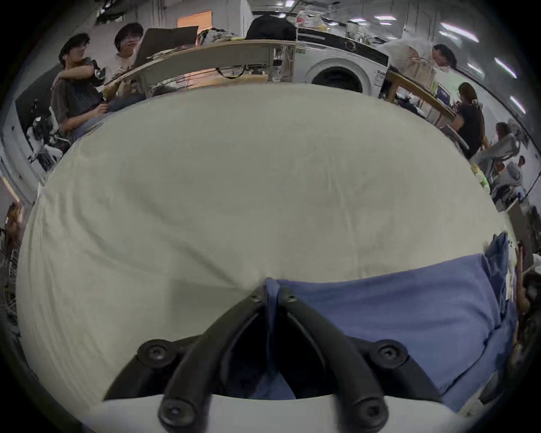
[request] Can you tell how far the spot at pixel x=378, y=106 is from the camera? [meters] Use a full sentence.
[reply] The spot at pixel x=378, y=106 is at a depth of 0.394 m.
[request] Any idea how far the spot at pixel x=378, y=106 is from the spot at pixel x=330, y=83? [meters] Use a full sentence.
[reply] The actual distance between the spot at pixel x=378, y=106 and the spot at pixel x=330, y=83 is close to 0.488 m.
[request] the depth at the spot at pixel x=330, y=83? [meters] Use a full sentence.
[reply] The distance from the camera to the spot at pixel x=330, y=83 is 0.685 m.
